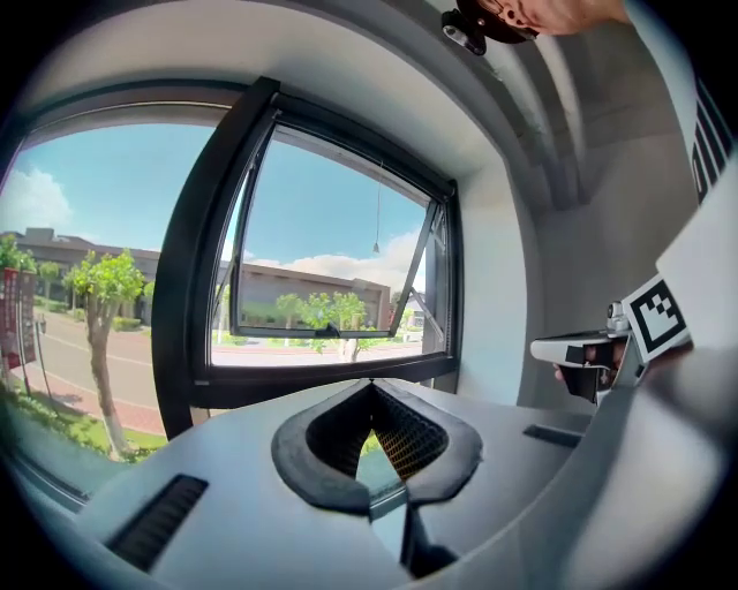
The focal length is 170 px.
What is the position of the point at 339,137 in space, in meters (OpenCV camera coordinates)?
(-0.104, -0.531, 0.465)

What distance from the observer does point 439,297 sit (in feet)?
2.54

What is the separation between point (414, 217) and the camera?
0.79 metres

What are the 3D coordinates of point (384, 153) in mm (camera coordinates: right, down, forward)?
(52, -528, 546)

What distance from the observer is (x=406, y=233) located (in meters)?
0.80

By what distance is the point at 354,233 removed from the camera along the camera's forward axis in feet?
2.25

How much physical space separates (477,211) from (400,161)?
15.71 inches

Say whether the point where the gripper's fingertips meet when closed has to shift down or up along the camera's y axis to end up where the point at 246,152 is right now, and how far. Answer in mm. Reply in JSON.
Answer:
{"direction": "up", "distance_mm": 410}

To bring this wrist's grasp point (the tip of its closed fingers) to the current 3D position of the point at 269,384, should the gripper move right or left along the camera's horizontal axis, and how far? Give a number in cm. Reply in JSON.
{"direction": "left", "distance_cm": 23.9}

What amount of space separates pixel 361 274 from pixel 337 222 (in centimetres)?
24.7

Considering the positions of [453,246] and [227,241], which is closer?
[227,241]

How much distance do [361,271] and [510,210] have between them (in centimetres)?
67.6

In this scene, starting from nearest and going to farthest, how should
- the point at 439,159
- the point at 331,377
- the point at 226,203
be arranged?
1. the point at 226,203
2. the point at 331,377
3. the point at 439,159

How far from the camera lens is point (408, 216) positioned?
773mm

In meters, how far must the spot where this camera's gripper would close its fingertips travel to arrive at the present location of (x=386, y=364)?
0.46

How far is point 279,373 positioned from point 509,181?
105.4 centimetres

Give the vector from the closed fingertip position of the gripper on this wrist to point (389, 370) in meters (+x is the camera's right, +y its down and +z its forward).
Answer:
(0.051, 0.185, 0.417)

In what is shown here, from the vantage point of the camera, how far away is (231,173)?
0.29 meters

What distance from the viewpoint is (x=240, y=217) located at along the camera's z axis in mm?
466

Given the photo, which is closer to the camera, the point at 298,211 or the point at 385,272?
the point at 298,211

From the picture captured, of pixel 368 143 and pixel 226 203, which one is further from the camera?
pixel 368 143

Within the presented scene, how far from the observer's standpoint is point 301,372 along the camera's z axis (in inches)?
15.57

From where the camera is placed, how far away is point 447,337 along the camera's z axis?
693mm

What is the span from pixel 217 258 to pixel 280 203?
1.052ft

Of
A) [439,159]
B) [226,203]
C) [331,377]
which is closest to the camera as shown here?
[226,203]

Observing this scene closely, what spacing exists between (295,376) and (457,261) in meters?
0.75

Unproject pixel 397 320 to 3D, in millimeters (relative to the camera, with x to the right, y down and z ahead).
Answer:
(148, 143, 958)
